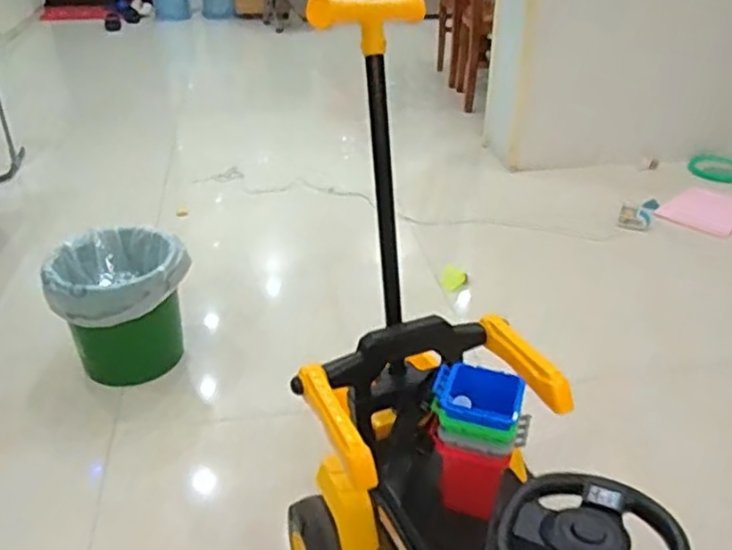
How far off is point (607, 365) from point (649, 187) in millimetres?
1127

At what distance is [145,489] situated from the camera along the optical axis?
1.18 meters

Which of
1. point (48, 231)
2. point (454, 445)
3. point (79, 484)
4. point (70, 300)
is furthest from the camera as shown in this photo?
point (48, 231)

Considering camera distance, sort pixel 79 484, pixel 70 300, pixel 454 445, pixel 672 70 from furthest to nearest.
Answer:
pixel 672 70
pixel 70 300
pixel 79 484
pixel 454 445

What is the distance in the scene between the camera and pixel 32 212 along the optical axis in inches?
83.37

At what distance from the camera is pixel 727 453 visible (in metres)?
1.28

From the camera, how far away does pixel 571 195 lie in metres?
2.46

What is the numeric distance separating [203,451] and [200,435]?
0.153ft

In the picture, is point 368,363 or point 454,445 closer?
point 454,445

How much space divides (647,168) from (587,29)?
547 millimetres

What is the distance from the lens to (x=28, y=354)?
1487 mm

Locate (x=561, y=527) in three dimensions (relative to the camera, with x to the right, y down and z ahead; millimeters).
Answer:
(184, 238, 631)

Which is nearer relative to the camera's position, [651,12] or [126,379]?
[126,379]

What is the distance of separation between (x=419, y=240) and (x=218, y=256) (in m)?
0.81

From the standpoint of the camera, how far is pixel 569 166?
2431 mm

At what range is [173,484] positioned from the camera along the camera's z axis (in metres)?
1.19

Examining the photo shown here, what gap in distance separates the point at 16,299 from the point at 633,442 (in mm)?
1485

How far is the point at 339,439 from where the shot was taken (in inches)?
30.93

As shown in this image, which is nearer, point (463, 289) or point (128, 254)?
point (128, 254)

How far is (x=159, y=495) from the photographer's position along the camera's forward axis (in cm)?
116.8

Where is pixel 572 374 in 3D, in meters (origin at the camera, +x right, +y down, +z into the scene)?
(0.482, 0.232, 1.559)

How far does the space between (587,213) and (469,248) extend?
0.63m

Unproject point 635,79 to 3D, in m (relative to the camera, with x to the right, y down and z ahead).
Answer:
(0.923, -0.672, 2.294)
